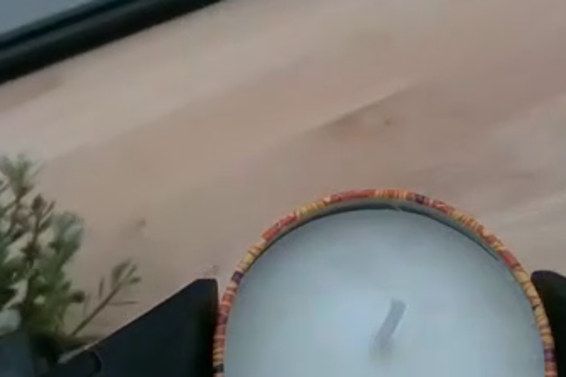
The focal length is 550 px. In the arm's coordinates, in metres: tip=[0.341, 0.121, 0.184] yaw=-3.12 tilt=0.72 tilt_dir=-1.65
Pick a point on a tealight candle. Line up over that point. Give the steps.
Tealight candle: pixel (384, 355)
Spot straight below the gripper: (368, 295)
Error right in the picture ~ 0.000 m
Error up in the picture ~ -0.012 m
Picture right, in the arm's axes = (cos(yaw), sin(yaw)) = (cos(-3.12), sin(-3.12)) = (-1.000, -0.022)
Picture up, in the arm's axes = (-sin(yaw), cos(yaw)) = (0.022, -1.000)
Move = error right * picture right + error up * picture up = 0.000 * (-1.000, -0.022) + (-0.012) * (0.022, -1.000) = (0.000, 0.012) m
Target = tip + move = (0.341, 0.121) + (0.000, 0.012) = (0.341, 0.133) m
Length of the move = sqrt(0.000**2 + 0.012**2) = 0.012 m
Lined up already (within 0.02 m)? 0.012 < 0.02, so yes
